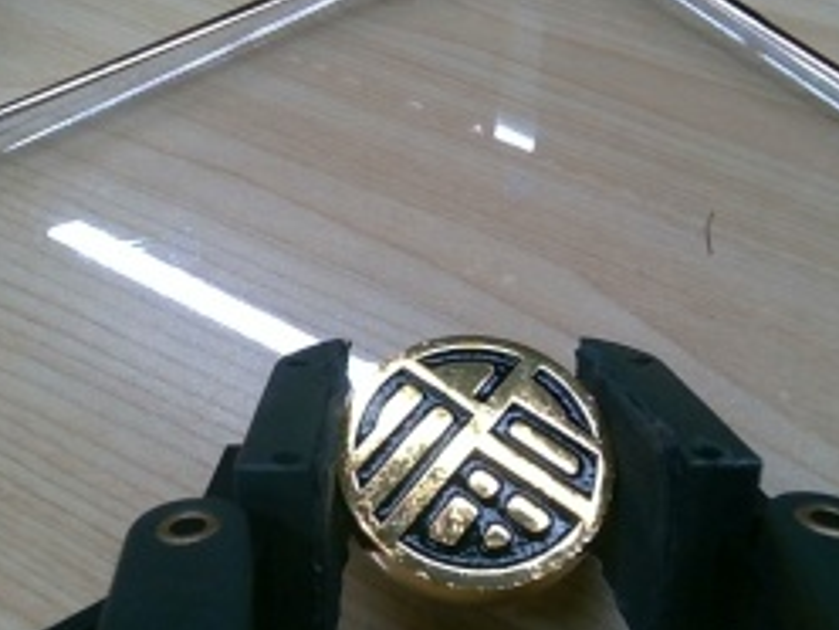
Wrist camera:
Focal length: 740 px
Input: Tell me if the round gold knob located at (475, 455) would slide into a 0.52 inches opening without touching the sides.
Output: no
